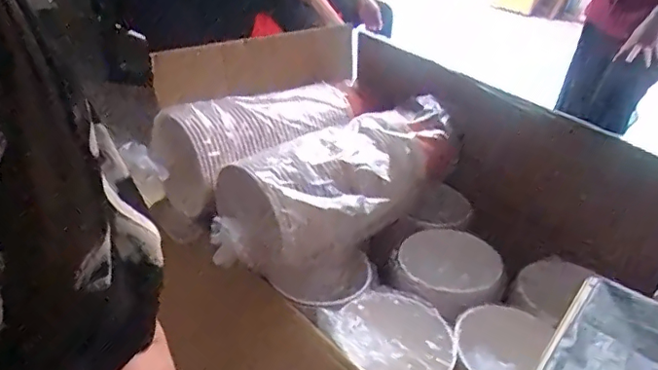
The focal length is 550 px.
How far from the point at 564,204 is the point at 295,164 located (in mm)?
590

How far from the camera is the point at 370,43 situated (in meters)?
1.083

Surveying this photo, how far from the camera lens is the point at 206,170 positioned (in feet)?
2.612

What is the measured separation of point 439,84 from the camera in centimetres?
88.8

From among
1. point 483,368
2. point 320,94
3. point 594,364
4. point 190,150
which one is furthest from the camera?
point 320,94

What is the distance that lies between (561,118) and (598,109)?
78 mm

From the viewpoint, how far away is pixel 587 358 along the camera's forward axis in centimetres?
46.7

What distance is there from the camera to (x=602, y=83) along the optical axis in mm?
678

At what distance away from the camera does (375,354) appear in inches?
27.76

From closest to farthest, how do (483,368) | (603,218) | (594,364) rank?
(594,364), (483,368), (603,218)

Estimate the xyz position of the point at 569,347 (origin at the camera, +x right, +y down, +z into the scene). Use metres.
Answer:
(0.208, 0.140, 0.473)

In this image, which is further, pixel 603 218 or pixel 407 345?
pixel 603 218

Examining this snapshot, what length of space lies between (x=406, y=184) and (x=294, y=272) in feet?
0.793

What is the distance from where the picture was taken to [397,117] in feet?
2.879

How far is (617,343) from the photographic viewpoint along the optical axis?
19.11 inches

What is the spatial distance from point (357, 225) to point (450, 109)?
0.889ft

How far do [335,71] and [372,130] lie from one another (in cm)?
22.9

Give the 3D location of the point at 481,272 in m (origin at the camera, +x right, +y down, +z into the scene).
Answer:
(0.229, 0.131, 0.827)

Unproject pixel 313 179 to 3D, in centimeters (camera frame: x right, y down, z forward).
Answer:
(-2.0, -0.7, 74.4)

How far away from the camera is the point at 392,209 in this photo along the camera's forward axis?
0.824 meters

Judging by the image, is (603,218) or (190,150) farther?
(603,218)

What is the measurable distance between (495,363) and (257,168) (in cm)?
41.0
